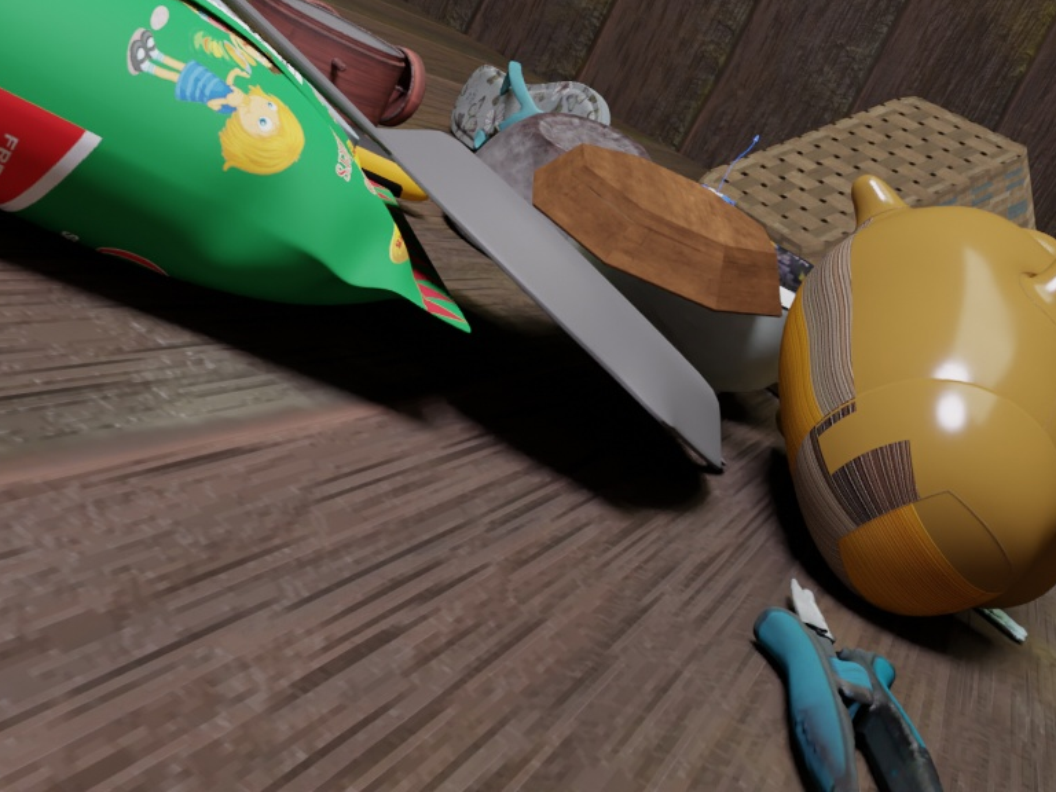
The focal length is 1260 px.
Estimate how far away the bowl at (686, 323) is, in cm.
68.8
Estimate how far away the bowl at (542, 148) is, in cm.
78.5
